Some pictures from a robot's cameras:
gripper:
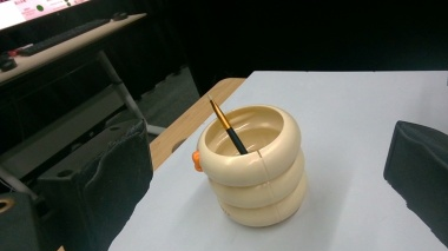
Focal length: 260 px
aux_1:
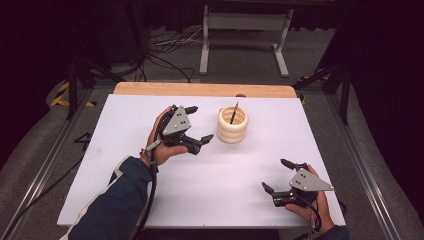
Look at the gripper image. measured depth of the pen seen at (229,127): 268 millimetres
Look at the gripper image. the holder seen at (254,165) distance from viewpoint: 215 millimetres
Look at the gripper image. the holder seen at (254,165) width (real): 111 millimetres
